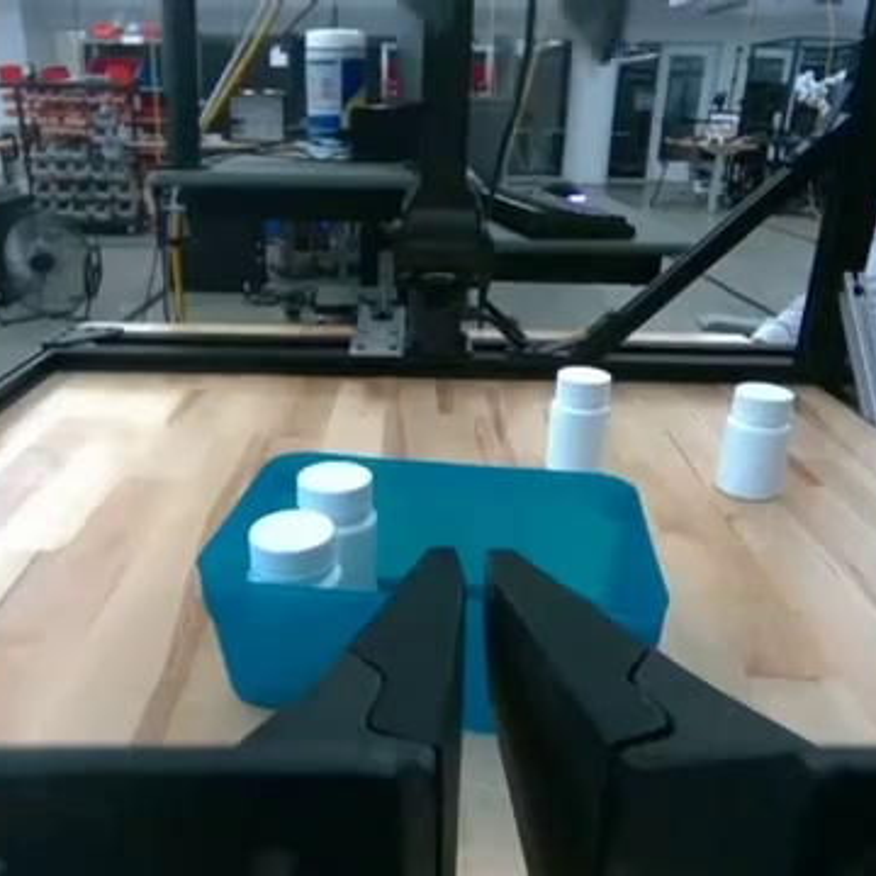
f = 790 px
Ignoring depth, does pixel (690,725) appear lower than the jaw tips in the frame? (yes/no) Yes.
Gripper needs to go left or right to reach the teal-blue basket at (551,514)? Should be right.
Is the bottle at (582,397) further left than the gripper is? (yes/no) No.
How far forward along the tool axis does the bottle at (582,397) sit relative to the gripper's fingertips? I'd say 41.7 centimetres.
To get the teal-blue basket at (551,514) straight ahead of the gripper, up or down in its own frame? You'd move down.
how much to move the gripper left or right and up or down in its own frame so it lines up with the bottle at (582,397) Move the gripper 11.0 centimetres to the right and 9.6 centimetres down.
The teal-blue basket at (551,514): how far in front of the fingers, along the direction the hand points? 28.2 centimetres from the fingertips.
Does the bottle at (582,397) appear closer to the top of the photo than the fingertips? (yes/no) Yes.
